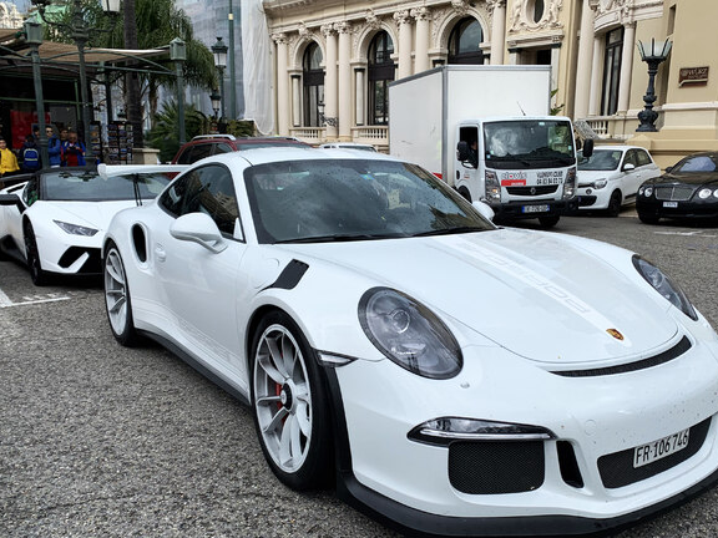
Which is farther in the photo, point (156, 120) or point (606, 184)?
point (156, 120)

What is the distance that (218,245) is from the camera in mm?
3404

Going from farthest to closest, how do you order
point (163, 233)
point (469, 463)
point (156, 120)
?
point (156, 120), point (163, 233), point (469, 463)

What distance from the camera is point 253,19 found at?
134ft

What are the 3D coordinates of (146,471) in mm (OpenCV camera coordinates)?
(-946, 902, 3015)

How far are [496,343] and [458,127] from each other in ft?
37.1

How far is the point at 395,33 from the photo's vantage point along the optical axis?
35.4 metres

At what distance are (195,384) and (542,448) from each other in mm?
2553

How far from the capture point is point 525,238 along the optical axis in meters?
3.65

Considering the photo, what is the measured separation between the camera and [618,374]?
2296 millimetres

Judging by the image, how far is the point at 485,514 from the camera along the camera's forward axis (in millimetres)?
2155

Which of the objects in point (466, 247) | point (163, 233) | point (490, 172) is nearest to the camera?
point (466, 247)

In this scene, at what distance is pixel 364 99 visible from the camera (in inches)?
1498

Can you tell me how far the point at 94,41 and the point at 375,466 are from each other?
35.7 m

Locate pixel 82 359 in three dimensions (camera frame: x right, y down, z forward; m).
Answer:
(-1.89, 0.62, 4.64)

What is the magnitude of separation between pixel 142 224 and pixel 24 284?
3.66 m

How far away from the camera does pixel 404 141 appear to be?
15.1m

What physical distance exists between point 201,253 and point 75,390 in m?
1.27

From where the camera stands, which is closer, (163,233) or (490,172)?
(163,233)

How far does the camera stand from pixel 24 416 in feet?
12.0

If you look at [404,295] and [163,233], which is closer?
[404,295]

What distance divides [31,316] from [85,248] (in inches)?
42.6

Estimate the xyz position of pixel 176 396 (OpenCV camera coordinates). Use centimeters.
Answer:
(-106, 74, 393)
